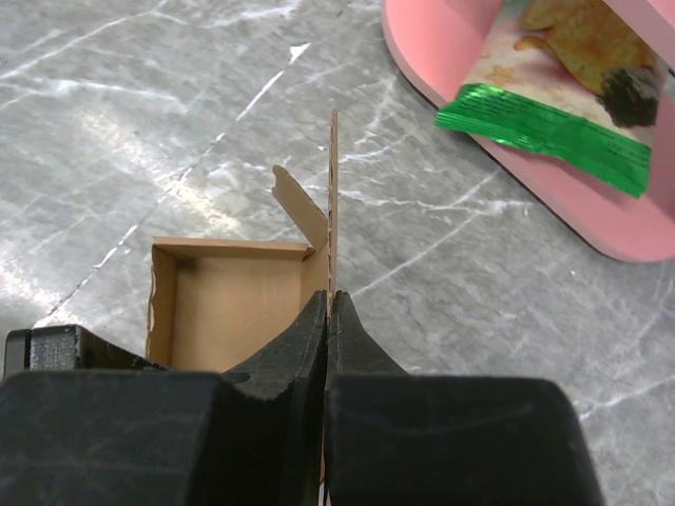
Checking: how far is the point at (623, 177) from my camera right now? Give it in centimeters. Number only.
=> 34.1
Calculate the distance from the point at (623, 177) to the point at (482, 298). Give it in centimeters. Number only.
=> 15.4
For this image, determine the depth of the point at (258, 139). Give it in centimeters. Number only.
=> 35.0
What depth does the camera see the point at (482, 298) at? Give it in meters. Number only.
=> 0.380
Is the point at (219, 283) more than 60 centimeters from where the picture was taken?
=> No
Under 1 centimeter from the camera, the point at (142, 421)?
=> No
